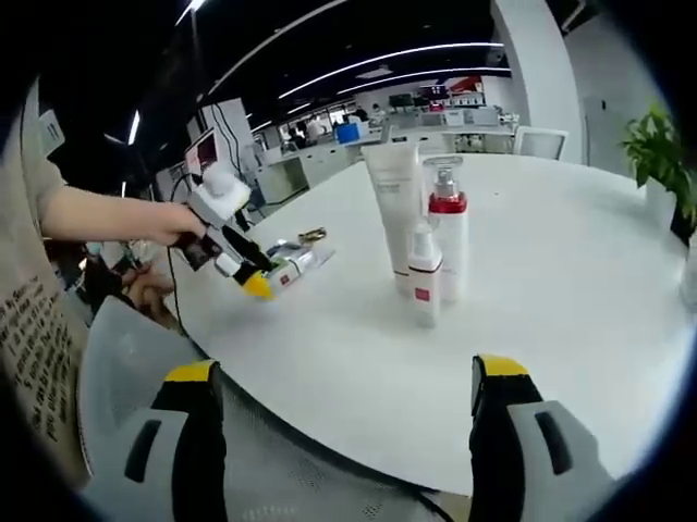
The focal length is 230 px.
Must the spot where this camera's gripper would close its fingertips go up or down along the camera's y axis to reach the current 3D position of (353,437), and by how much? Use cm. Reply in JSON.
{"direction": "down", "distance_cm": 10.1}

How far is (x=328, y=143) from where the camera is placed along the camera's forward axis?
3146mm

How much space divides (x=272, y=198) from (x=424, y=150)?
102.97 inches

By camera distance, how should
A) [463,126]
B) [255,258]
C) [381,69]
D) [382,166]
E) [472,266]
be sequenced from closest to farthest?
[382,166], [472,266], [255,258], [463,126], [381,69]

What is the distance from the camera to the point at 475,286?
0.877 feet

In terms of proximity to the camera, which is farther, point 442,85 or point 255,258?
point 442,85

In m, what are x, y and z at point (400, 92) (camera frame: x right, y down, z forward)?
(1.201, -3.717, 3.968)

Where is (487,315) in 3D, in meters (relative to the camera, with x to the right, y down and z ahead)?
(0.164, 0.064, 0.225)

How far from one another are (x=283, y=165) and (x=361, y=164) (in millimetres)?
2875

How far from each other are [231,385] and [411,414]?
220 mm

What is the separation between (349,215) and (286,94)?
537.3 cm

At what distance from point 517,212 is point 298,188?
3.823 m

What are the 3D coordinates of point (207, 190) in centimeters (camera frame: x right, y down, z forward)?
(-17.8, -9.1, 24.8)

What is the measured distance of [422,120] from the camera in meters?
3.415

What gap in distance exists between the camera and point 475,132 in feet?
6.008

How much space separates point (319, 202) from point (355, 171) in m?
0.403

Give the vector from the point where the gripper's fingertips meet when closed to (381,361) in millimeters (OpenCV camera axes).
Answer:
(26, 50, 95)

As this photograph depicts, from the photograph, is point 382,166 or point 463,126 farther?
point 463,126

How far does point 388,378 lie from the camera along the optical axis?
0.203 metres

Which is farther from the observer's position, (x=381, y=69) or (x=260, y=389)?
(x=381, y=69)

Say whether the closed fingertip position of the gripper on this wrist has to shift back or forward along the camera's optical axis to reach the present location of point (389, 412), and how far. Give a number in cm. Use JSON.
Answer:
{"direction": "forward", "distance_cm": 4.5}

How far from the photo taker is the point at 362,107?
442.6cm

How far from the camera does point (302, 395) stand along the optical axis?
209mm

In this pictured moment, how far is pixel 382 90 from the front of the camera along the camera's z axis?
13.307 ft

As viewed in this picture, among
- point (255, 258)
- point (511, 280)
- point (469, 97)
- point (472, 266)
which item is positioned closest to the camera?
point (511, 280)

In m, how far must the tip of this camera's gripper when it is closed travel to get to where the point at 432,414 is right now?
0.107

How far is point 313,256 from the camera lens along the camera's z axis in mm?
439
